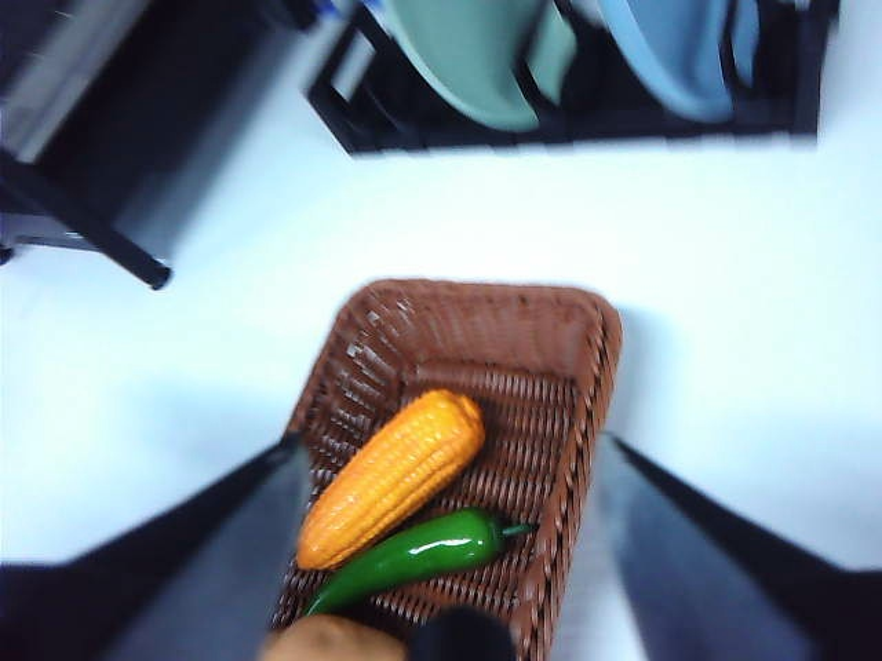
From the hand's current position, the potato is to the left.
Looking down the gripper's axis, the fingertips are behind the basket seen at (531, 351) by 0.256 m.
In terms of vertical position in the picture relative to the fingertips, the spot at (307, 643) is further down.
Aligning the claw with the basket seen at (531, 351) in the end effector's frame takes 0.050 m to the right and 0.084 m down.
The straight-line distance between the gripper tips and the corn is 0.229 m.
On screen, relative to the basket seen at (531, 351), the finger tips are lower.
